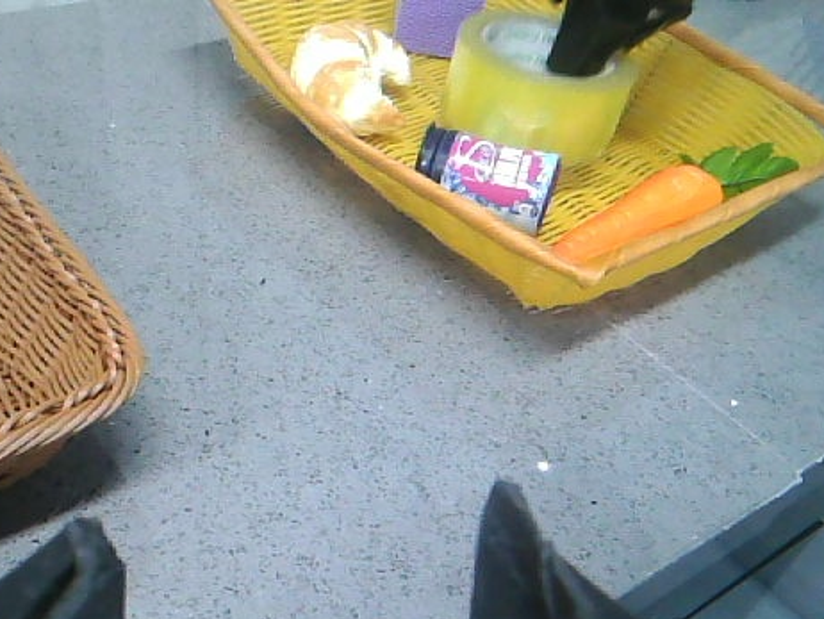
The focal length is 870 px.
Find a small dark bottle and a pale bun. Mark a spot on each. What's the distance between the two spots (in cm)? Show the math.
Small dark bottle: pixel (486, 170), depth: about 49.2 cm
Pale bun: pixel (352, 74), depth: about 55.6 cm
Offset in the image plane: about 10.6 cm
Depth offset = 55.6 - 49.2 = 6.4 cm
Total distance = sqrt(offset in the image plane^2 + depth offset^2) = sqrt(10.6^2 + 6.4^2) = 12.4 cm
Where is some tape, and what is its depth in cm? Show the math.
Position in the image: (530, 99)
Opposite edges: (454, 54), (625, 109)
Size in the image = sqrt((625 - 454)^2 + (109 - 54)^2) = 180 px
Physical size: about 10.9 cm
Depth = focal length * physical size / size in the image = 870 * 10.9 / 180 = 52.7 cm
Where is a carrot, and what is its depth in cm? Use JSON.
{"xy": [646, 213], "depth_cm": 49.1}
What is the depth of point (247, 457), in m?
0.391
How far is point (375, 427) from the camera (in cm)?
41.1
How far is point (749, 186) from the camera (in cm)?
52.7
